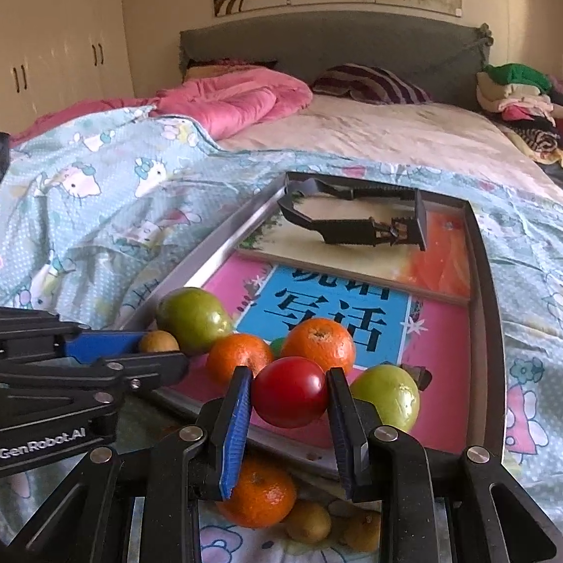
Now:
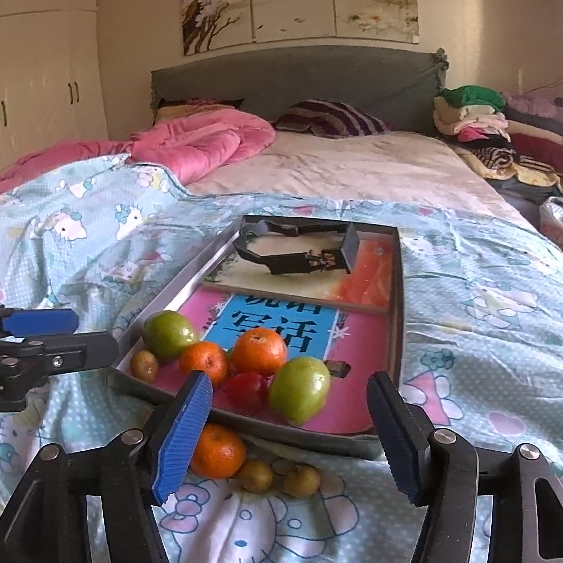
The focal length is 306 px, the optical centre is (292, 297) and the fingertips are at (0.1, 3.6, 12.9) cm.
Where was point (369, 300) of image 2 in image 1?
[448, 286]
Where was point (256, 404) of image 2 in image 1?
[319, 427]
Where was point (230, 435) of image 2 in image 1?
[277, 474]
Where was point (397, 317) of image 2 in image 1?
[484, 310]
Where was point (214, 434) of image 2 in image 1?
[256, 475]
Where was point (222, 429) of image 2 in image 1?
[267, 466]
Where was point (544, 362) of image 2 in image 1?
out of view
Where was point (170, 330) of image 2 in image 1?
[195, 315]
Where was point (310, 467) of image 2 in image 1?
[377, 514]
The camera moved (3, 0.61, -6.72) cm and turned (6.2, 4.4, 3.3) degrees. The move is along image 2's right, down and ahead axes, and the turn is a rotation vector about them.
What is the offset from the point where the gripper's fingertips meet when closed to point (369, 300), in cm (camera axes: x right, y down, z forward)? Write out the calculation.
In image 1: (448, 286)
Lens distortion: too large to triangulate
Depth ≈ 29.6 cm
Right of the camera ≈ 7.6 cm
Down from the camera ≈ 0.3 cm
From the fingertips = (right, down, depth) - fingertips = (7.6, 0.3, 29.6) - (0.1, 3.6, 12.9) = (7.5, -3.3, 16.7) cm
Would closing now pinch that exact spot? no
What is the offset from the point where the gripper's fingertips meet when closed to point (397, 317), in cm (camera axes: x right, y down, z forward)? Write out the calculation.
In image 1: (484, 310)
Lens distortion: too large to triangulate
Depth ≈ 26.3 cm
Right of the camera ≈ 9.4 cm
Down from the camera ≈ 1.8 cm
From the fingertips = (right, down, depth) - fingertips = (9.4, 1.8, 26.3) - (0.1, 3.6, 12.9) = (9.3, -1.8, 13.4) cm
Would closing now pinch that exact spot? no
